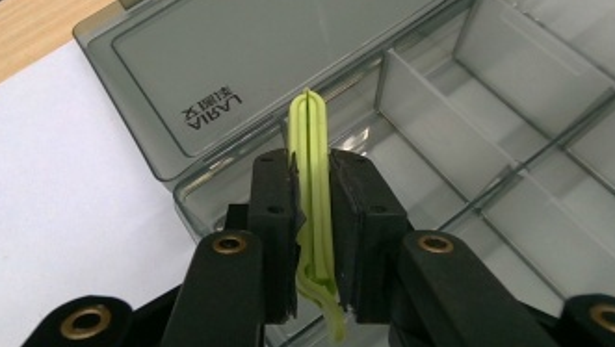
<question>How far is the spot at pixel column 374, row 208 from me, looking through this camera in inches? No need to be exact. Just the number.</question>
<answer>3</answer>
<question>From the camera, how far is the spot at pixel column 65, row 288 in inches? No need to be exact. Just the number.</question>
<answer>6</answer>
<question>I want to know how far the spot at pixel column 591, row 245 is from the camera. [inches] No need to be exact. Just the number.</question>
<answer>5</answer>
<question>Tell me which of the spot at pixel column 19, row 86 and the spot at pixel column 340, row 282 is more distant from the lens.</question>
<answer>spot at pixel column 19, row 86</answer>
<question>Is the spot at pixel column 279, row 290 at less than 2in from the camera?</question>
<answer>No.</answer>
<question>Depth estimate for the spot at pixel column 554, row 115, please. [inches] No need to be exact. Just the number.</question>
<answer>7</answer>
